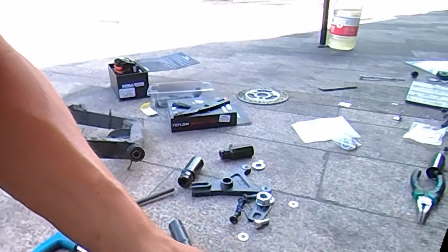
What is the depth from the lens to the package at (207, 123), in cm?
87.5
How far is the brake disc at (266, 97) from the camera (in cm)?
111.3
